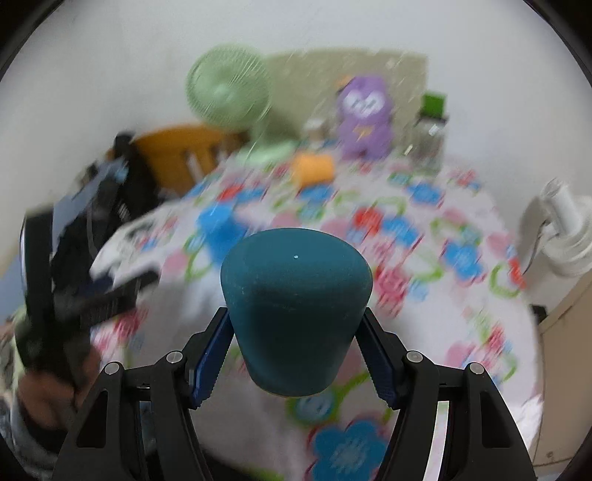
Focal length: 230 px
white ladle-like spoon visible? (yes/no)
No
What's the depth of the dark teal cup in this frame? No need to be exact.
The photo places the dark teal cup at a depth of 8 centimetres.
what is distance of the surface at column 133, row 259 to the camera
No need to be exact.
The range from the camera to the surface at column 133, row 259 is 38 centimetres.
